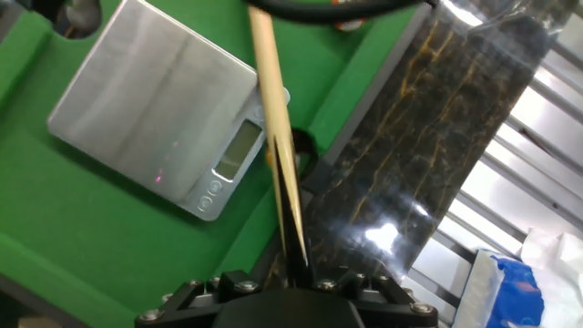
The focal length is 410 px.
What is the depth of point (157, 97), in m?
0.269
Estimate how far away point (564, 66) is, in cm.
36.7
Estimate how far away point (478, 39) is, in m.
0.359
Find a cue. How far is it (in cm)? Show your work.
Position in the image: (280, 140)
Edges: (269, 148), (293, 145)
Size in the image = √((293 − 269)² + (148 − 145)²) = 24 px
True size ≈ 1.6 cm
Depth = focal length × true size ÷ size in the image = 410 × 1.6 ÷ 24 = 27.3 cm
